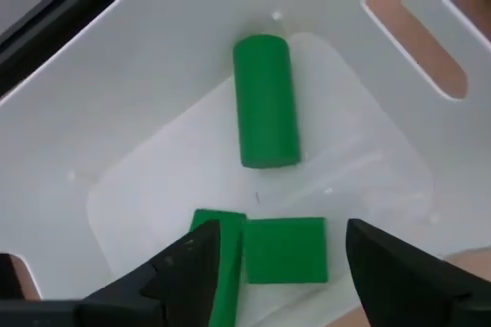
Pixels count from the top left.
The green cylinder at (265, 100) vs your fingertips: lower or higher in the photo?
higher

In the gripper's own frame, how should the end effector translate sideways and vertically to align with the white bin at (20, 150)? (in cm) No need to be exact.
11 to the left, 2 up

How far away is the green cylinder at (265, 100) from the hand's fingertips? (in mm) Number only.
75

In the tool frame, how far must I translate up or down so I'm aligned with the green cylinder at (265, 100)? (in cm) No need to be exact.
4 up

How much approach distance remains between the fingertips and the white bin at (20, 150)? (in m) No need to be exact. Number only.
0.04

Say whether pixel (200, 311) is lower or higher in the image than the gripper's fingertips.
lower

